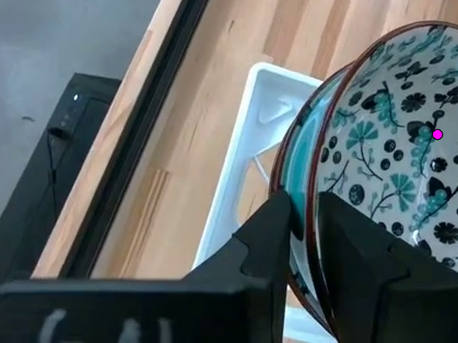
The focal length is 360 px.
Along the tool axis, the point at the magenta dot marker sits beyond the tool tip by 55 mm.
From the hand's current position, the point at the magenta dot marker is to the right.
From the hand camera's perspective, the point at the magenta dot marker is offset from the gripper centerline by 8 mm up.
